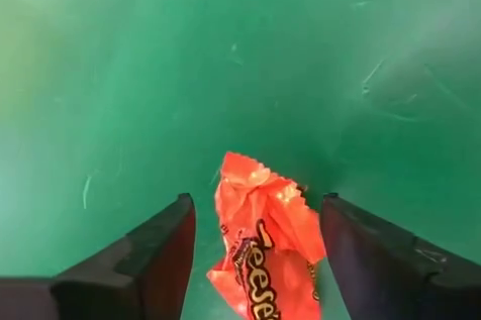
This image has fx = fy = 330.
Input: Shift the hand to face the small orange-red candy packet at (263, 279): how much over and up or down? No need to be exact. Tell me briefly.
Output: Slide 2 mm right and 26 mm down.
